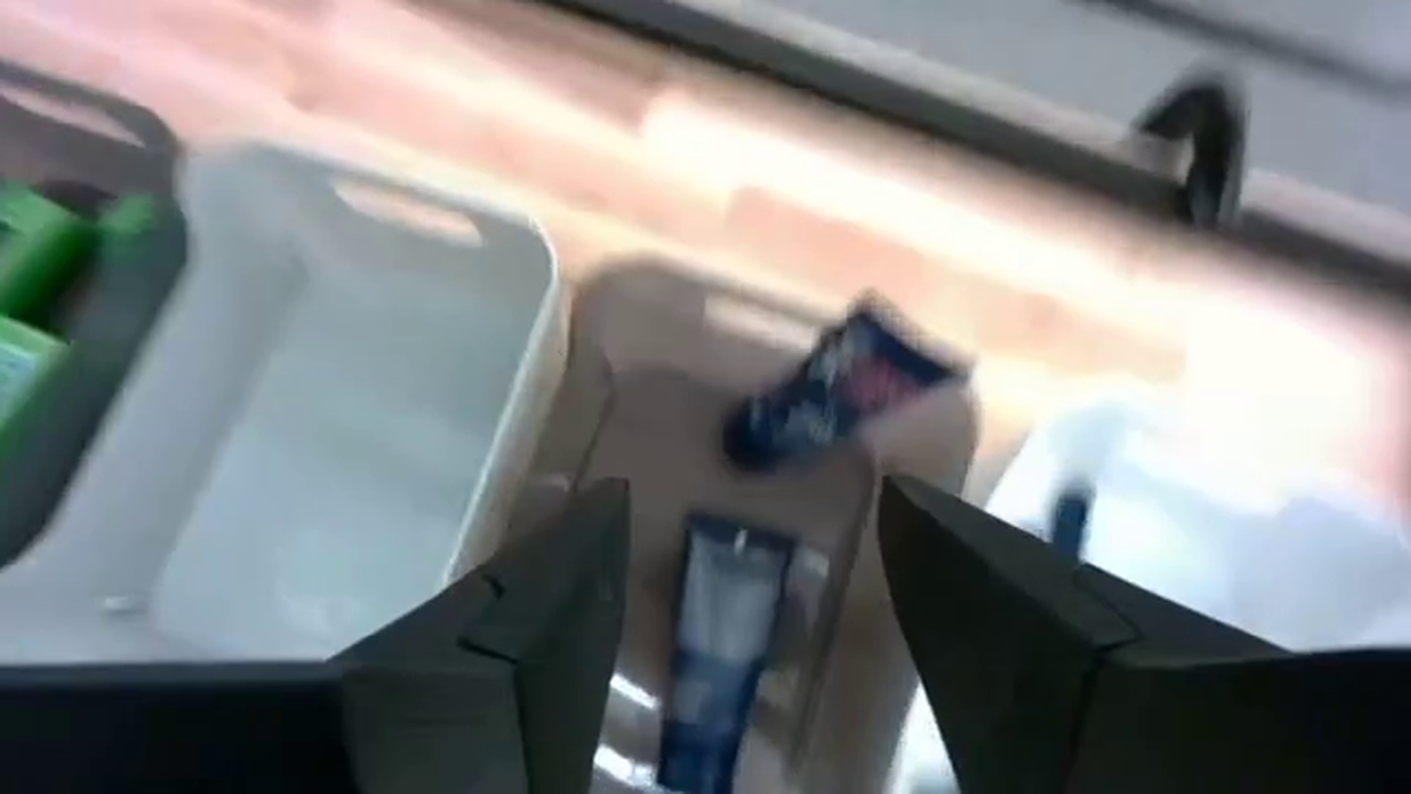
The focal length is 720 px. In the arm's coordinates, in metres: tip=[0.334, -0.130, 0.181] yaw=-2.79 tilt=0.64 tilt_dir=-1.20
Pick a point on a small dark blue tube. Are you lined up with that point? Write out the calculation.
Small dark blue tube: pixel (865, 371)
Spot straight below the gripper: (739, 570)
Gap right in the image: about 0.043 m
Gap up in the image: about 0.064 m
Image right, in the arm's axes = (cos(yaw), sin(yaw)) = (cos(-2.79), sin(-2.79)) = (-0.939, -0.344)
Image up, in the arm's axes = (-sin(yaw), cos(yaw)) = (0.344, -0.939)
Move = gap right * image right + gap up * image up = 0.043 * (-0.939, -0.344) + 0.064 * (0.344, -0.939) = (-0.018, -0.075) m
New position = tip + move = (0.334, -0.130) + (-0.018, -0.075) = (0.316, -0.205) m
Length of the move = sqrt((-0.018)^2 + (-0.075)^2) = 0.077 m
Lined up (within 0.02 m)? 0.077 >= 0.02, so no
